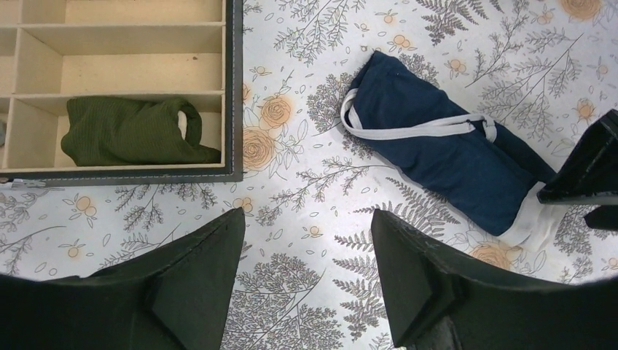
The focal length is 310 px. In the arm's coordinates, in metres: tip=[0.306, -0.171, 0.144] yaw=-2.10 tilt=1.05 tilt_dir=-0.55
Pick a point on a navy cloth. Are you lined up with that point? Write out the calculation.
Navy cloth: pixel (482, 173)
Spot straight below the gripper: (303, 226)
Gap right in the image ≈ 0.153 m
Gap up in the image ≈ 0.045 m
Image right, in the arm's axes = (cos(yaw), sin(yaw)) = (cos(-2.10), sin(-2.10)) = (-0.505, -0.863)
Image up, in the arm's axes = (-sin(yaw), cos(yaw)) = (0.863, -0.505)
Move = gap right * image right + gap up * image up = 0.153 * (-0.505, -0.863) + 0.045 * (0.863, -0.505) = (-0.038, -0.155) m
Target = tip + move = (0.306, -0.171) + (-0.038, -0.155) = (0.268, -0.326) m
Length of the move = sqrt((-0.038)^2 + (-0.155)^2) = 0.160 m
Lined up (within 0.02 m)? 0.160 >= 0.02, so no
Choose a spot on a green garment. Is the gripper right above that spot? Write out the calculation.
Green garment: pixel (123, 133)
Spot straight below the gripper: (303, 226)
Gap right in the image ≈ -0.133 m
Gap up in the image ≈ 0.066 m
Image right, in the arm's axes = (cos(yaw), sin(yaw)) = (cos(-2.10), sin(-2.10)) = (-0.505, -0.863)
Image up, in the arm's axes = (-sin(yaw), cos(yaw)) = (0.863, -0.505)
Move = gap right * image right + gap up * image up = -0.133 * (-0.505, -0.863) + 0.066 * (0.863, -0.505) = (0.124, 0.081) m
Target = tip + move = (0.306, -0.171) + (0.124, 0.081) = (0.430, -0.090) m
Length of the move = sqrt(0.124^2 + 0.081^2) = 0.148 m
Lined up (within 0.02 m)? 0.148 >= 0.02, so no
